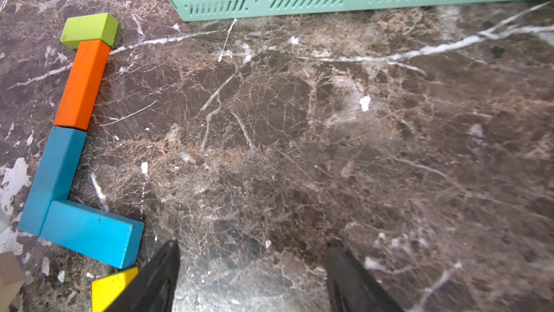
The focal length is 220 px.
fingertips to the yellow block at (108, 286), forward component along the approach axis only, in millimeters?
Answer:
30 millimeters
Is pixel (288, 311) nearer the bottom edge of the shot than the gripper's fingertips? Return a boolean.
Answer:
True
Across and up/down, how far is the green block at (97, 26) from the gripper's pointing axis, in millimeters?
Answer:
Left: 167 millimeters and up: 76 millimeters
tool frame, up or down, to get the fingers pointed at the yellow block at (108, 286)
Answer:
Down
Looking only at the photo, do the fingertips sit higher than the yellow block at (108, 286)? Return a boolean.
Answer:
True
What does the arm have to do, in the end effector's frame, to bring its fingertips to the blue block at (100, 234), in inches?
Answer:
Left: 4.7 inches, down: 2.3 inches and forward: 2.2 inches
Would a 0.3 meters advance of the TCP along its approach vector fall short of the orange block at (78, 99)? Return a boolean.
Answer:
False
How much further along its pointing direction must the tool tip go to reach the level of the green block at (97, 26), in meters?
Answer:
0.190 meters
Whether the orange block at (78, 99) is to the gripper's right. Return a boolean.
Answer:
False
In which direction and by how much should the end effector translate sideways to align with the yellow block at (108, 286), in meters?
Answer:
Left: 0.105 meters
